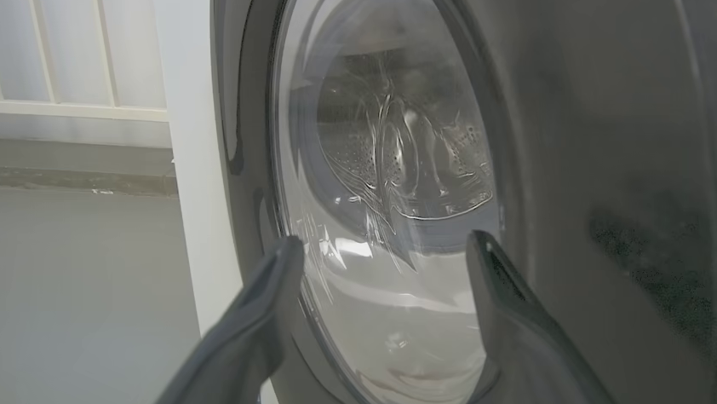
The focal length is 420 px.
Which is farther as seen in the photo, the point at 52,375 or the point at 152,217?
the point at 152,217

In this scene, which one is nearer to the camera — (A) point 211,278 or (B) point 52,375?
(A) point 211,278

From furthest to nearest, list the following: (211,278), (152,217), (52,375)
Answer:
(152,217) > (52,375) > (211,278)

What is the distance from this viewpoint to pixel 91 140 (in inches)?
52.50

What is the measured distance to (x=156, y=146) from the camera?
1.334 metres

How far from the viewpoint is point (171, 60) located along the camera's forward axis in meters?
0.413

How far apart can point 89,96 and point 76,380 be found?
2.736 ft

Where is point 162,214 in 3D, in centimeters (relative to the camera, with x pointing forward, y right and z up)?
(114.3, -50.2, -3.0)

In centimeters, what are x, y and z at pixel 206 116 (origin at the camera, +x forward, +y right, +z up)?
(43.9, -15.3, 8.7)

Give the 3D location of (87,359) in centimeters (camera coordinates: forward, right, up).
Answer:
(71.1, -42.3, -24.5)

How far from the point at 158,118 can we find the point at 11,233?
0.427 metres

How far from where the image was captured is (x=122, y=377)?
680 millimetres

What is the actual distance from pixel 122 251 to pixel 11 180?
1.733 ft

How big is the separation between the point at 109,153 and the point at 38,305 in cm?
64.1

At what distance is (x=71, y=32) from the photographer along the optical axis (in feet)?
3.677

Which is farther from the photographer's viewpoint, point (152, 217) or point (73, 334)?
point (152, 217)

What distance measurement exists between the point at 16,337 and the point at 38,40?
78.9cm

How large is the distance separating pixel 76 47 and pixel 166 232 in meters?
0.562

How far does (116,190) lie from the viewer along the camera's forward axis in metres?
1.258

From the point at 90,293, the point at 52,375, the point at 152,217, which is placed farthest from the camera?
the point at 152,217

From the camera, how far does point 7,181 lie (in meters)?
1.230

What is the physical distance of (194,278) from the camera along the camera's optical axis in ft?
1.728

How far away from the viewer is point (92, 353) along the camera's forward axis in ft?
2.363
